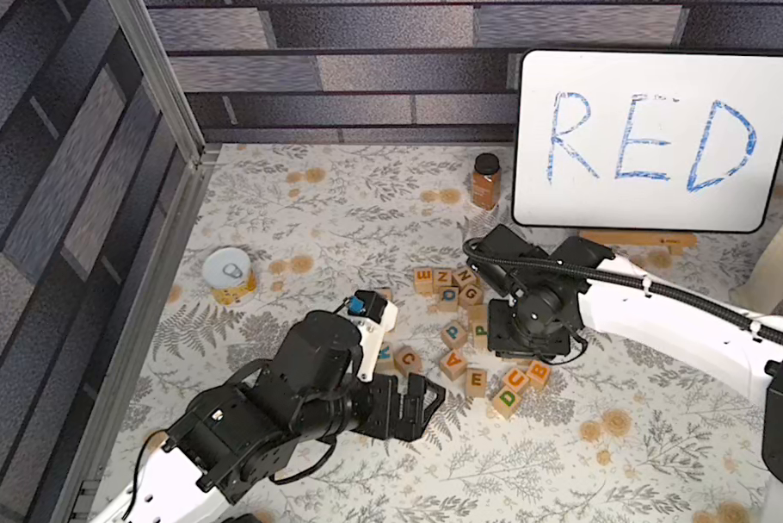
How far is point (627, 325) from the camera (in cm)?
56.3
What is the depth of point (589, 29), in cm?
108.4
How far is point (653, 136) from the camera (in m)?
0.971
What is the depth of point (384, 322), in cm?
68.5
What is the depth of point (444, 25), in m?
1.078
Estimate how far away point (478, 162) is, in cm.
107.9
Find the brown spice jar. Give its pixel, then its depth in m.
(486, 177), 1.081 m
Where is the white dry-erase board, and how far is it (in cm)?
(604, 140), 98.0 cm
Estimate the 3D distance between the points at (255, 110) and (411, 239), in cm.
41.2
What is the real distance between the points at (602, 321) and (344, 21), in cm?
72.3
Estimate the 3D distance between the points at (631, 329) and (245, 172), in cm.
87.1
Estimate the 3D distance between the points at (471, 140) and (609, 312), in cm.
74.9
